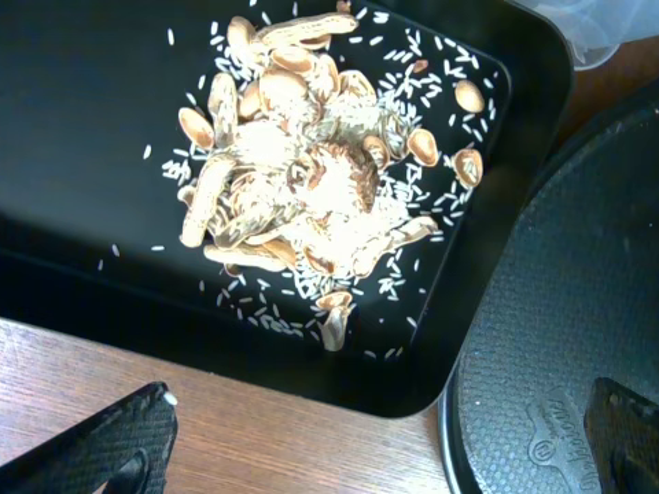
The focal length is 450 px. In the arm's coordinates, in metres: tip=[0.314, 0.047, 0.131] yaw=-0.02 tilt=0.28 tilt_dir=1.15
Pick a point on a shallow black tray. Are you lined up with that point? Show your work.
Shallow black tray: pixel (69, 206)
Going straight down, the gripper lands at: (352, 263)
Gap right in the picture ≈ -0.132 m
Gap up in the picture ≈ 0.030 m
Picture right, in the arm's axes = (cos(yaw), sin(yaw)) = (cos(-0.02), sin(-0.02)) = (1.000, -0.020)
Picture up, in the arm's axes = (-sin(yaw), cos(yaw)) = (0.020, 1.000)
Move = gap right × picture right + gap up × picture up = -0.132 × (1.000, -0.020) + 0.030 × (0.020, 1.000) = (-0.131, 0.033) m
Target = tip + move = (0.314, 0.047) + (-0.131, 0.033) = (0.183, 0.080) m
Distance to move = √((-0.131)² + 0.033²) = 0.135 m
Lined up (within 0.02 m)? 0.135 ≥ 0.02, so no
